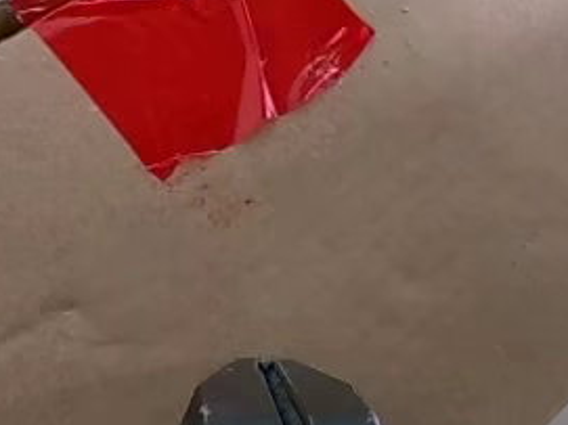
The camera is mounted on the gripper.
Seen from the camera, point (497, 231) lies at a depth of 11.8 centimetres.
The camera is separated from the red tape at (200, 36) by 12.4 centimetres.
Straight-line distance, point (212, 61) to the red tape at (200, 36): 0.4 centimetres.
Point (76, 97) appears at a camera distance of 11.3 centimetres.
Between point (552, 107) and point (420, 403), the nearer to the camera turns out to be point (420, 403).
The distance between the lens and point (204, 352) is 10.0 centimetres.
